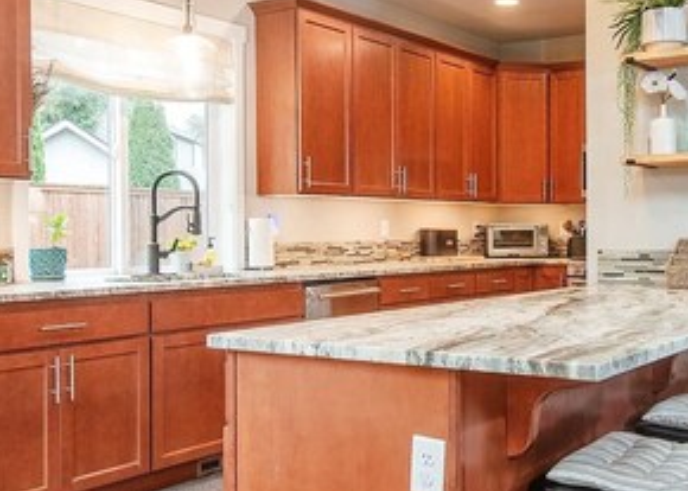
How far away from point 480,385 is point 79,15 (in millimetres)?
3198

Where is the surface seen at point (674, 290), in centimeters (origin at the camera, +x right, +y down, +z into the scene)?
(123, 17, 342)

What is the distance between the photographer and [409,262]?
6.09 meters

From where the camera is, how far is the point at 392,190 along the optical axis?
5.82m

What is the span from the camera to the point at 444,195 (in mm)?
6327

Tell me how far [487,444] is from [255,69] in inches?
148

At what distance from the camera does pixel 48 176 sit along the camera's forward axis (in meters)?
4.33

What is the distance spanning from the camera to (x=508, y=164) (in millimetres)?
6900

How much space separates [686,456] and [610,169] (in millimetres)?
2140

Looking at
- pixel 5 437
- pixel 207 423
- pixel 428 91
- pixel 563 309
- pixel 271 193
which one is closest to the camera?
pixel 563 309

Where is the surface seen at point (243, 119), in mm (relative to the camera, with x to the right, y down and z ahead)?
(-549, -683, 5155)

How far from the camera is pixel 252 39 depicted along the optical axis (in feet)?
17.0

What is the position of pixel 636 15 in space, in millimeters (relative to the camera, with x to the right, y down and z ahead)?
(1160, -906, 3699)

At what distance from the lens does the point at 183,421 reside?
3.96 m

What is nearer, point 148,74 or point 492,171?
point 148,74

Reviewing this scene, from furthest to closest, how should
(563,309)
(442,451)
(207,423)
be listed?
(207,423), (563,309), (442,451)

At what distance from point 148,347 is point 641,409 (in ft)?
6.57

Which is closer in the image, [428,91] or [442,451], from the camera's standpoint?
[442,451]

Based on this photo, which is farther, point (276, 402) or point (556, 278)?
point (556, 278)

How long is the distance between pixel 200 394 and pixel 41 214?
106cm

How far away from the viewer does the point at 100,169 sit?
4598 millimetres

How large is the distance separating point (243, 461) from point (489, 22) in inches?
213

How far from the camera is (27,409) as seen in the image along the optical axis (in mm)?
3341
